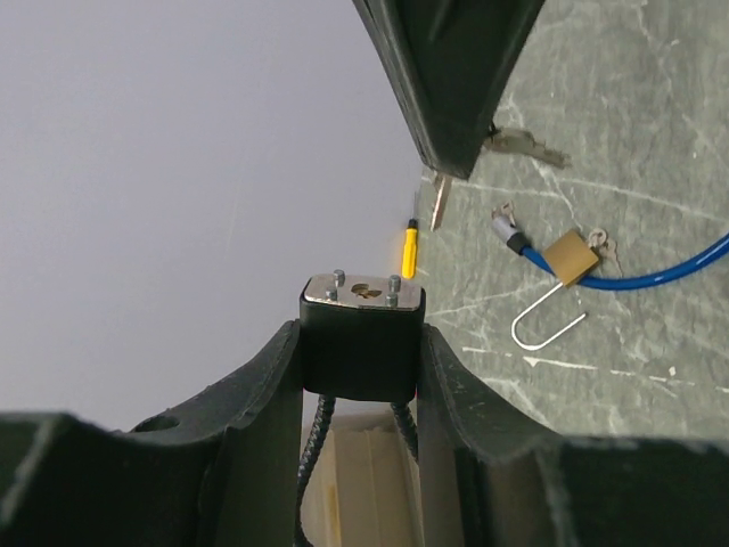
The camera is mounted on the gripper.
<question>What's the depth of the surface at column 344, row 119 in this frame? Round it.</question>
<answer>78 centimetres or so.</answer>
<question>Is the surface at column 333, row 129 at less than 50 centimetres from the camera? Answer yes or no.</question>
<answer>No</answer>
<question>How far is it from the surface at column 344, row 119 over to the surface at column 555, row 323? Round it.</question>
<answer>Looks like 45 centimetres.</answer>
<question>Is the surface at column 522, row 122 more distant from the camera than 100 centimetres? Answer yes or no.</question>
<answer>No</answer>
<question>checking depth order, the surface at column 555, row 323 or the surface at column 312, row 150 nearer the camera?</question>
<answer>Looks like the surface at column 555, row 323.</answer>
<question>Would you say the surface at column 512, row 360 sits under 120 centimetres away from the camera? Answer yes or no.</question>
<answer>Yes</answer>
